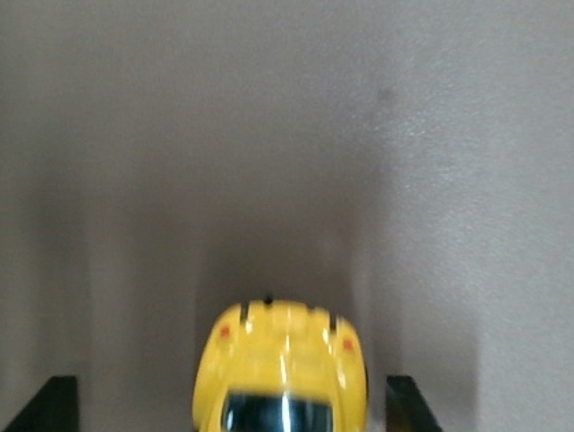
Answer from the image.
How far back is the spot at [269, 198] relative to the spot at [311, 366], as seen by the camera? Use a full sentence.
Relative to the camera, the spot at [269, 198] is deeper than the spot at [311, 366] by 0.9 inches.

depth from camera for the spot at [173, 104]
Use a full sentence.
The scene depth at the spot at [173, 104] is 6.0 inches.

Check whether the distance from the camera to the spot at [258, 205] exceeds 10 inches. Yes or no?
no

The spot at [85, 92] is how far from the camera? Use a full sentence.
In this image, the depth of the spot at [85, 92] is roughly 6.0 inches.

So how far away from us is the spot at [195, 24] in this picture? Use a full sentence.
The spot at [195, 24] sits 5.9 inches from the camera.

distance from the spot at [85, 92] to the spot at [258, 205]? Use a full sentence.
distance from the spot at [85, 92] to the spot at [258, 205] is roughly 2.4 inches

Roughly how far is the spot at [173, 104] from the spot at [21, 322] in the actual scene? Use a full sentence.
distance from the spot at [173, 104] to the spot at [21, 322] is roughly 3.2 inches

Range to the spot at [21, 322]? Use a full sentence.
The camera's distance to the spot at [21, 322] comes out to 6.2 inches.

